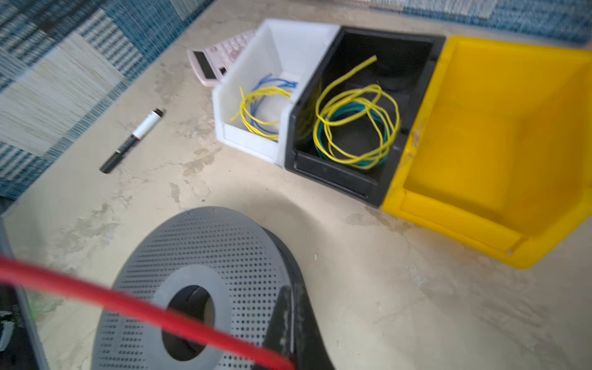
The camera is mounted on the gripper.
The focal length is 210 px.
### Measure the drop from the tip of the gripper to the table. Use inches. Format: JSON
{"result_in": 6.0}

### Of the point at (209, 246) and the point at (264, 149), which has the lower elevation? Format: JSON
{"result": "point at (264, 149)"}

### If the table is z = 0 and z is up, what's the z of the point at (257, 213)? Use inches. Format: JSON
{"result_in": 0.0}

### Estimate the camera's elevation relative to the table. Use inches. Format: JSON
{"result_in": 10.0}

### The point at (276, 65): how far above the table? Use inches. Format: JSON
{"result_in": 1.1}

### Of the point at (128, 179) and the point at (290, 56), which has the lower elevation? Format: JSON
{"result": "point at (128, 179)"}

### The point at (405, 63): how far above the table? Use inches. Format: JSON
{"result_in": 2.2}

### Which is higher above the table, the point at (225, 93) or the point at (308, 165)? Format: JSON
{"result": "point at (225, 93)"}

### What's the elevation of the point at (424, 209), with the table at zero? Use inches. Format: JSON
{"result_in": 1.7}

